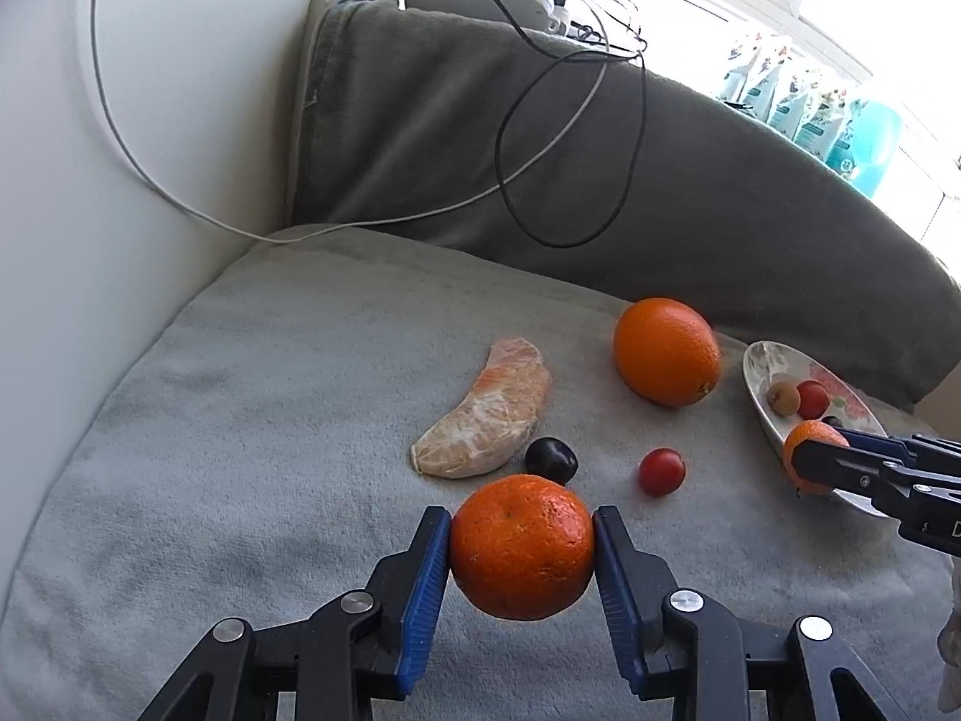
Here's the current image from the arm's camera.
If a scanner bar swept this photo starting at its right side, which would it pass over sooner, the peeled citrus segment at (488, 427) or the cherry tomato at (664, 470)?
The cherry tomato
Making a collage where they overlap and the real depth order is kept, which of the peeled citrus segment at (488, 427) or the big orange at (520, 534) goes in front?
The big orange
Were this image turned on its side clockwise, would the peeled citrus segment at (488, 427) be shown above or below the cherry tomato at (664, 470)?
Above
